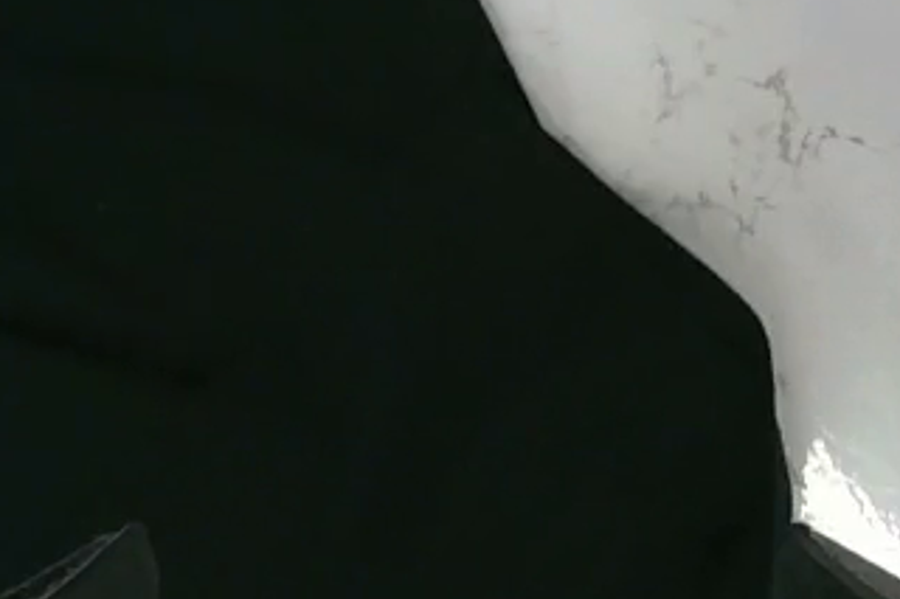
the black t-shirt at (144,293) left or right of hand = left
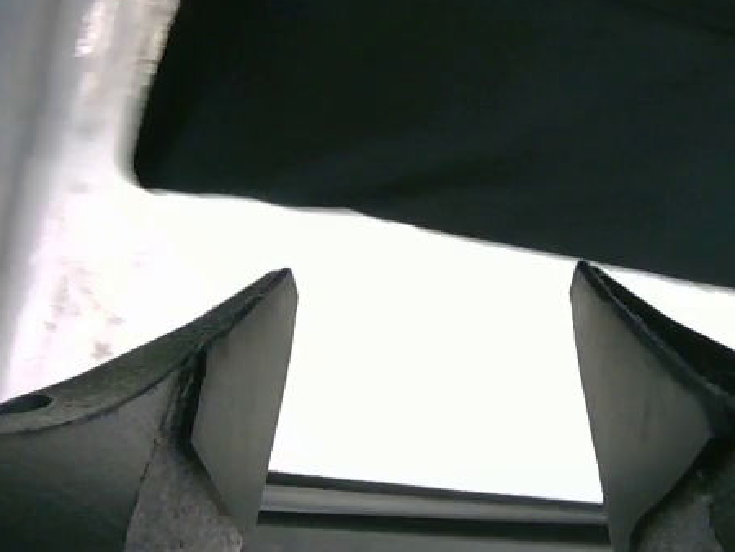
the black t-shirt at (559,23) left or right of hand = right
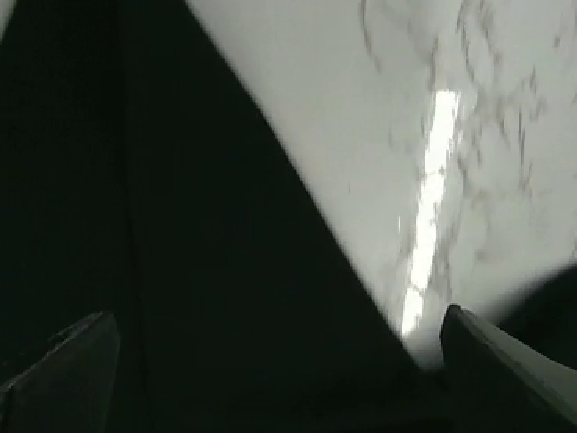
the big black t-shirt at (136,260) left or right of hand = left
